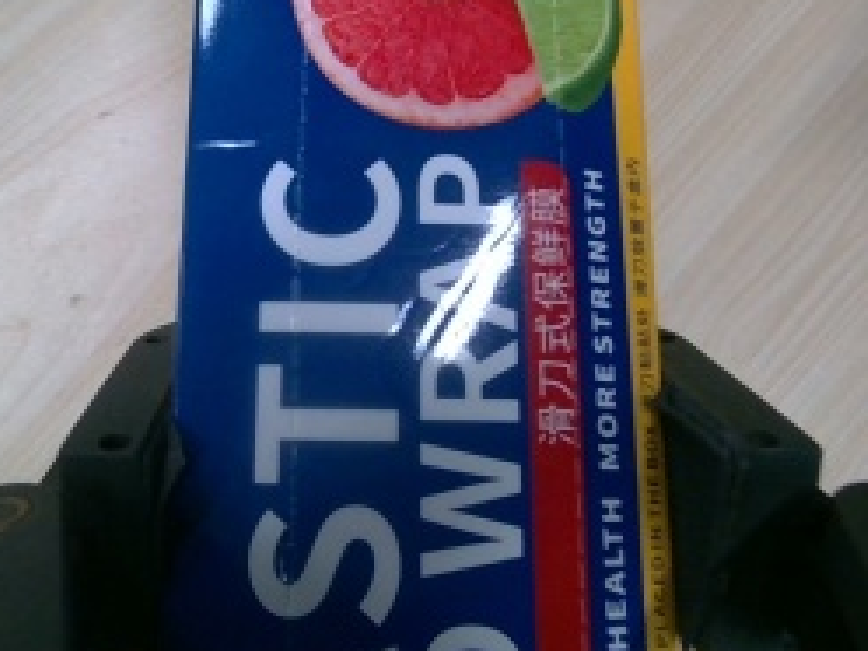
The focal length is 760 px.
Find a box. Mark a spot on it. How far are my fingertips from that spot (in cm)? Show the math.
Where the fingertips would meet: at (390, 376), depth ≈ 11.4 cm
Box: at (407, 362), depth ≈ 8.3 cm
Ahead = object depth - fingertip depth = 8.3 - 11.4 = -3.1 cm
Right of the fingertips ≈ -0.1 cm
Down from the fingertips ≈ -0.4 cm
Distance = sqrt(ahead^2 + right^2 + down^2) = sqrt((-3.1)^2 + (-0.1)^2 + (-0.4)^2) = 3.1 cm
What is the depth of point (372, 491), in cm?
7.9
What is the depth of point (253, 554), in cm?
7.8
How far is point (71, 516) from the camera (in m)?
0.071
